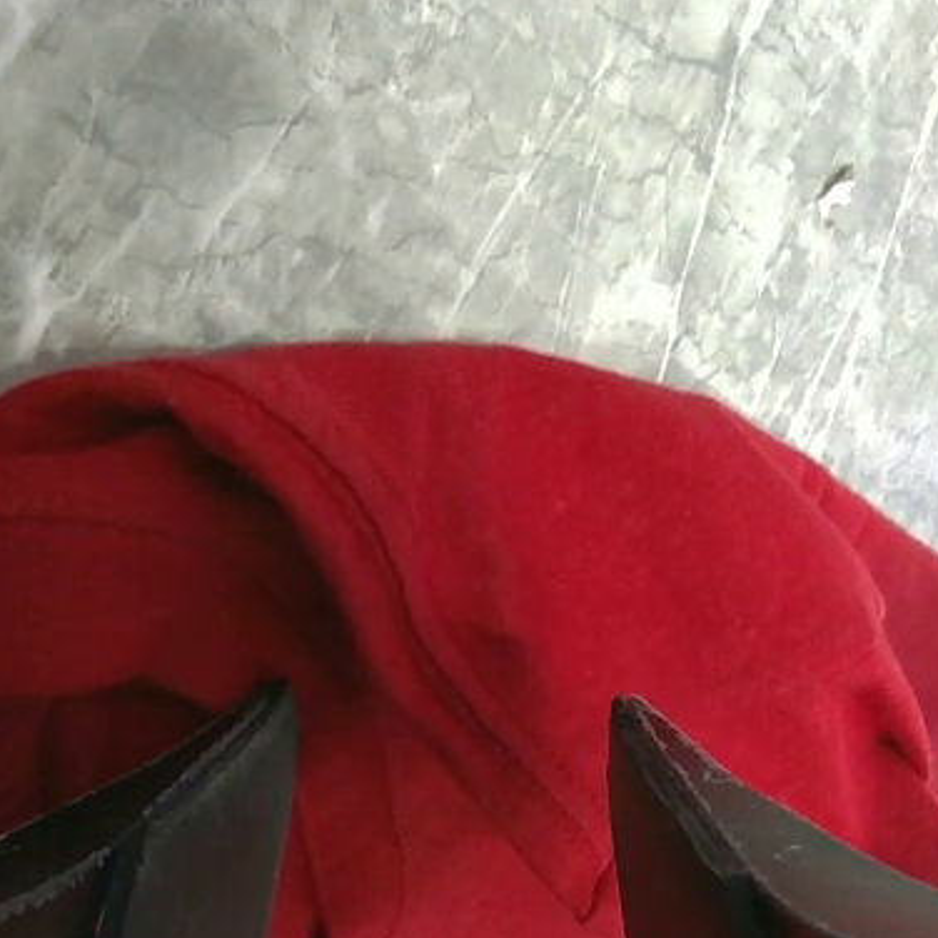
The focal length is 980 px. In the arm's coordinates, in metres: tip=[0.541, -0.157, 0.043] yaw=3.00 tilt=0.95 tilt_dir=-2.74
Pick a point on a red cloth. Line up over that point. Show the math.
Red cloth: pixel (477, 542)
Where the gripper would land: (425, 702)
Offset right in the picture ≈ 0.012 m
Offset up in the picture ≈ 0.023 m
Picture right, in the arm's axes = (cos(yaw), sin(yaw)) = (cos(3.00), sin(3.00)) = (-0.990, 0.141)
Picture up, in the arm's axes = (-sin(yaw), cos(yaw)) = (-0.141, -0.990)
Move = offset right × picture right + offset up × picture up = 0.012 × (-0.990, 0.141) + 0.023 × (-0.141, -0.990) = (-0.015, -0.021) m
Goal = tip + move = (0.541, -0.157) + (-0.015, -0.021) = (0.526, -0.178) m
Length of the move = √((-0.015)² + (-0.021)²) = 0.026 m
Lined up to begin with (within 0.02 m)? 0.026 ≥ 0.02, so no
